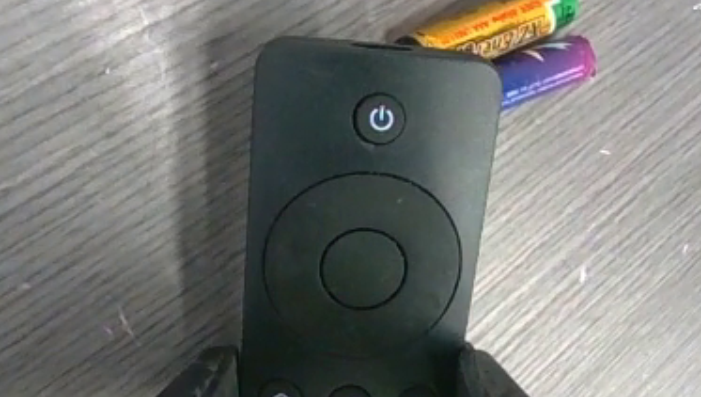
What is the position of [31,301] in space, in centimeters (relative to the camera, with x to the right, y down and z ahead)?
(-4.9, 1.6, 12.5)

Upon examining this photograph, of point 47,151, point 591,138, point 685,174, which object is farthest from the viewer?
point 685,174

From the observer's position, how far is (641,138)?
0.213m

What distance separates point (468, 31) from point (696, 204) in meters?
0.122

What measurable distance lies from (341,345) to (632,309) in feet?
0.430

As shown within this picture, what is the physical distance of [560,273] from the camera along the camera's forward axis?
0.207 metres

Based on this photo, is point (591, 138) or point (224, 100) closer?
point (224, 100)

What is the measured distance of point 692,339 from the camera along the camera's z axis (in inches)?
10.31

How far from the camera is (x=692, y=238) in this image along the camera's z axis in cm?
24.4

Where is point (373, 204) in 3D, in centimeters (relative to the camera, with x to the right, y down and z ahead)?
(0.4, 0.1, 12.7)

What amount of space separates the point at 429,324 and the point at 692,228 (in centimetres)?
14.1

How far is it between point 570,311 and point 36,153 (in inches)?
5.73

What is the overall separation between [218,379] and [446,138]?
0.050 metres

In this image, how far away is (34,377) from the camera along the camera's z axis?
128mm

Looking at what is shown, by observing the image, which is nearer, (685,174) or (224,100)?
(224,100)

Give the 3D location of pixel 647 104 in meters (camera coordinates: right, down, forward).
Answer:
(0.076, -0.024, 0.211)

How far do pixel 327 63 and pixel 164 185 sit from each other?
34 mm

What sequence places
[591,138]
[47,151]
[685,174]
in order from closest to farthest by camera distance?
[47,151]
[591,138]
[685,174]

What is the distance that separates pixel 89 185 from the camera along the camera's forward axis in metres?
0.126

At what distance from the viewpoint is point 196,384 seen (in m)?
0.115

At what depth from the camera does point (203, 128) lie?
0.136 meters

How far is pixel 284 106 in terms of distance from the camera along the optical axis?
4.89 inches
